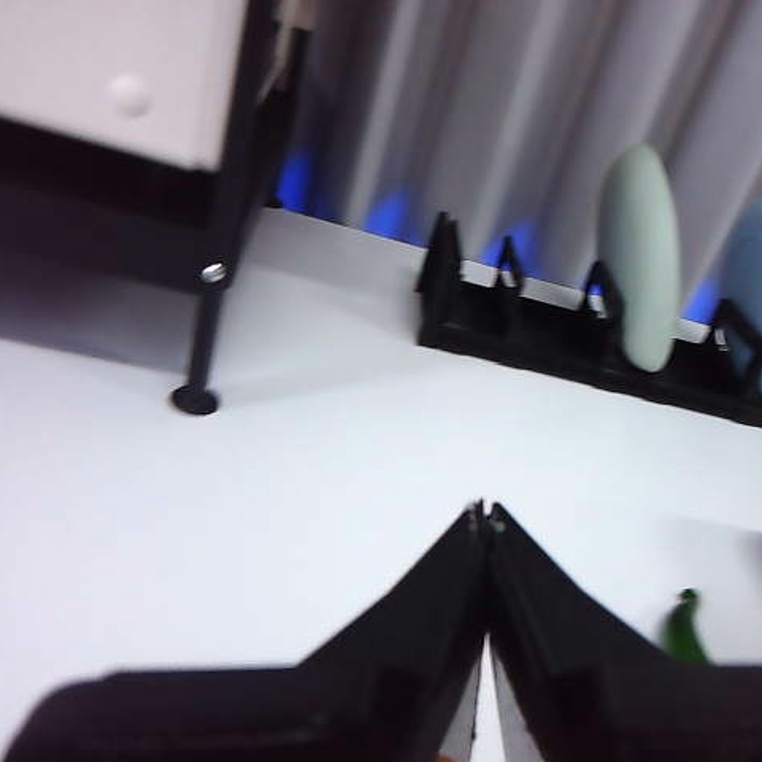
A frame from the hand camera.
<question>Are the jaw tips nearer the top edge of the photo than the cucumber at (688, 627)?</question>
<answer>yes</answer>
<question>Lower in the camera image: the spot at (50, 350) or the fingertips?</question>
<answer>the fingertips</answer>
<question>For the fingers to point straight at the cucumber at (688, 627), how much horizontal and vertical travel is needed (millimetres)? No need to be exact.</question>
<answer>right by 112 millimeters; down by 195 millimeters</answer>
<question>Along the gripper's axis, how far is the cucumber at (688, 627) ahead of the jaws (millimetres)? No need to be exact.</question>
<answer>roughly 211 millimeters</answer>
